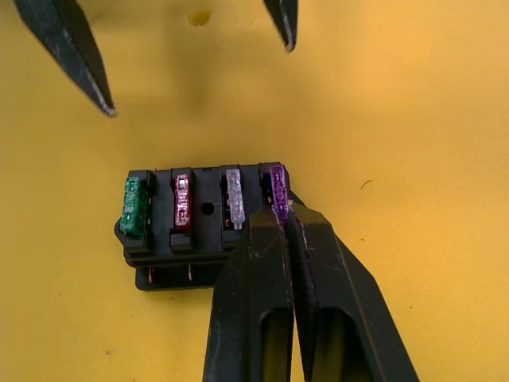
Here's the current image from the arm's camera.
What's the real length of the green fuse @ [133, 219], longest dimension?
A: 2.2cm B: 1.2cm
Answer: A
